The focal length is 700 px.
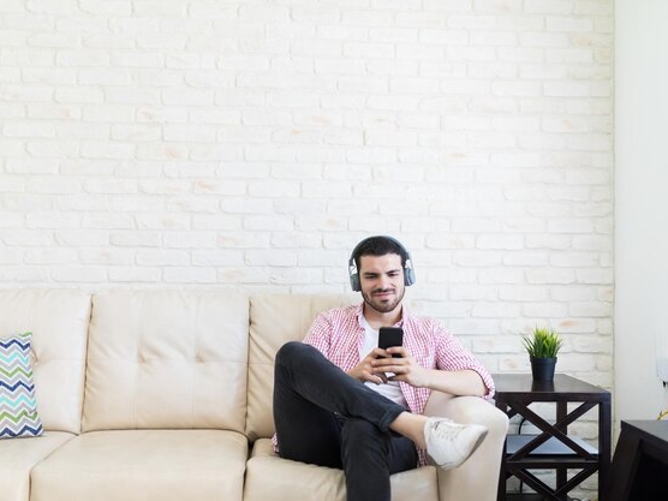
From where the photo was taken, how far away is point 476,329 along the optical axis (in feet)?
9.96

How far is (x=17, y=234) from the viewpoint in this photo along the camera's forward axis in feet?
9.69

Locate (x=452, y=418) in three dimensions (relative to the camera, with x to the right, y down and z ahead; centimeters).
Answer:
(36, 51, 214)

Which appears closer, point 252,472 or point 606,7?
point 252,472

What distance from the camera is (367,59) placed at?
304 cm

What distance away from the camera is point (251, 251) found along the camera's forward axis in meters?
3.00

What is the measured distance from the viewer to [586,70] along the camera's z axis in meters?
3.09

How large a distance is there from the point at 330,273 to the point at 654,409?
1387 millimetres

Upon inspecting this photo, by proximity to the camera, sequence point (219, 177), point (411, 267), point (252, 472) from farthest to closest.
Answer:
point (219, 177), point (411, 267), point (252, 472)

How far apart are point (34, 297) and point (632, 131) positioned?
98.5 inches

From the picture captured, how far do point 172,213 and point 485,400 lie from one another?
1504 millimetres

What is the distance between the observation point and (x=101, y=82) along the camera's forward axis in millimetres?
2985

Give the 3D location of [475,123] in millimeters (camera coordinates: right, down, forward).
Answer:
(614, -554, 3057)

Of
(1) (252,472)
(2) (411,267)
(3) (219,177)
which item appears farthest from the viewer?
(3) (219,177)

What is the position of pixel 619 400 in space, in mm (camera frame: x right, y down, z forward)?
(1228, 646, 3026)

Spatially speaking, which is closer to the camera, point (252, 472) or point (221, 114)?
point (252, 472)

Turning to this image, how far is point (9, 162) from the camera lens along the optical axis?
9.71ft

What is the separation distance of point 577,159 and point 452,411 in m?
1.45

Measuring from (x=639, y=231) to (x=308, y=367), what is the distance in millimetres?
1572

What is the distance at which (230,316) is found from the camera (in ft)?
8.89

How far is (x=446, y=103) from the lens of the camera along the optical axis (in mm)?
3052

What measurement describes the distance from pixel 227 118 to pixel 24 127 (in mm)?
855

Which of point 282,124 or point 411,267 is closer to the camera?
point 411,267
